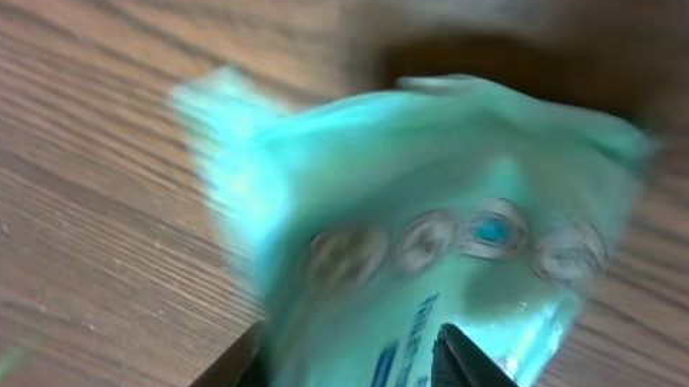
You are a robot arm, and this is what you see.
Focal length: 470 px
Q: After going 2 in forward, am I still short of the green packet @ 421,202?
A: no
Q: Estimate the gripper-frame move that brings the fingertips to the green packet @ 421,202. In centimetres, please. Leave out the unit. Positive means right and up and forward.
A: [1.5, 2.5, 1.7]
